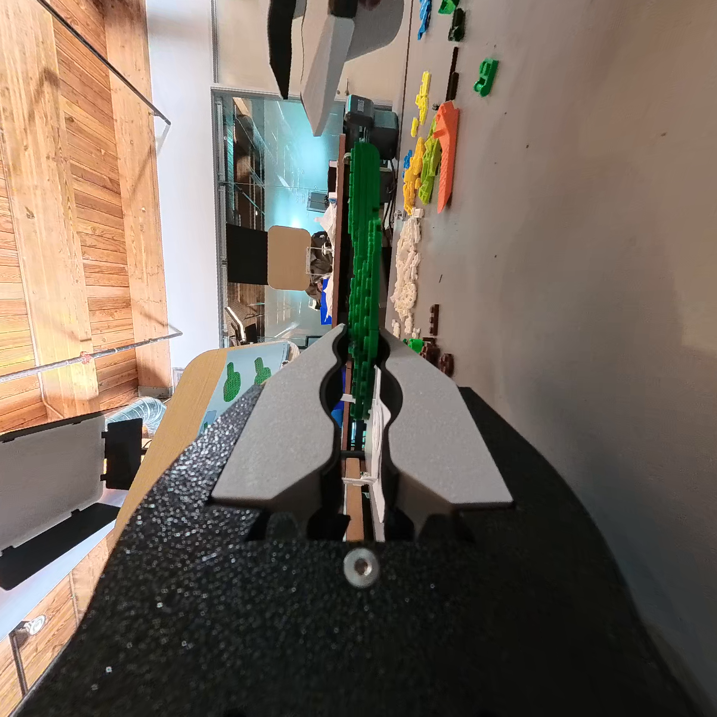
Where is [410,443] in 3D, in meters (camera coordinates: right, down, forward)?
(0.013, 0.021, 0.076)

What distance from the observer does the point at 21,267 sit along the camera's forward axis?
8.066 ft

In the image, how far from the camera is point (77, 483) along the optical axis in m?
0.647

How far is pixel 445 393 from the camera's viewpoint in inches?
3.64

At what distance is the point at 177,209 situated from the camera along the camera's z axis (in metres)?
3.629

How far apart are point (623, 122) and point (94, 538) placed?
2.912 metres

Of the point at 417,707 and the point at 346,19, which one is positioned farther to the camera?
the point at 346,19

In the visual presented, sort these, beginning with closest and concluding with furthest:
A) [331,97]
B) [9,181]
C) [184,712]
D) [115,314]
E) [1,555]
1. [184,712]
2. [331,97]
3. [1,555]
4. [9,181]
5. [115,314]

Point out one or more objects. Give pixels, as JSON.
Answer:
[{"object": "large green brick plate assembly", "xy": [362, 240]}]

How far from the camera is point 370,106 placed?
0.497 m

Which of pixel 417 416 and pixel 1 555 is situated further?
pixel 1 555

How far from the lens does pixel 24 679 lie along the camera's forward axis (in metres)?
2.627

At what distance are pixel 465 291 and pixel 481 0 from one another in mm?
176

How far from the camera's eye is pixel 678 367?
6.4cm

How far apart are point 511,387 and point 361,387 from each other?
6.3 centimetres

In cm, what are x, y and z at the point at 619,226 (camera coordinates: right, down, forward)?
(6.9, -3.5, 8.0)

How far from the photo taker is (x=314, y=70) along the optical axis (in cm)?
16.4

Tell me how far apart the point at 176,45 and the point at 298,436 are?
16.770ft
